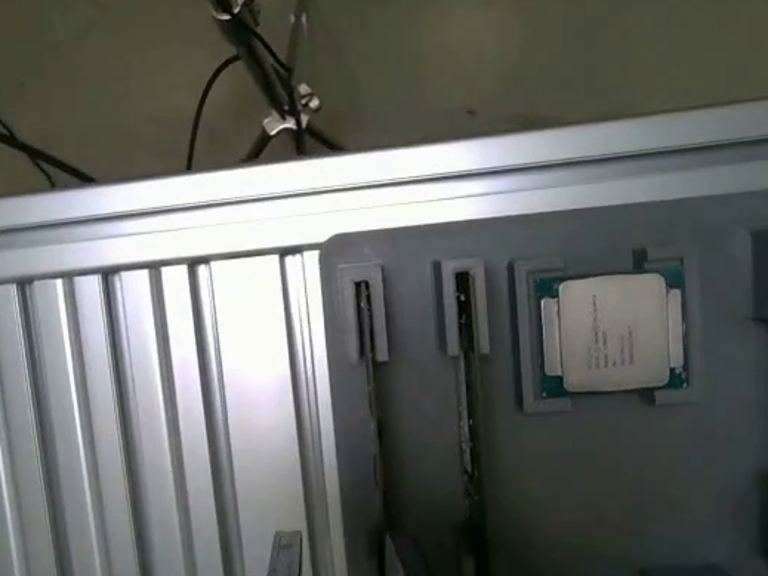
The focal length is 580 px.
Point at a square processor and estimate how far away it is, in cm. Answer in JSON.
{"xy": [611, 327], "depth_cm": 21.1}
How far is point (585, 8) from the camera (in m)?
1.032
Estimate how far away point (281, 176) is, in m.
0.242
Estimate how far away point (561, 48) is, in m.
1.040
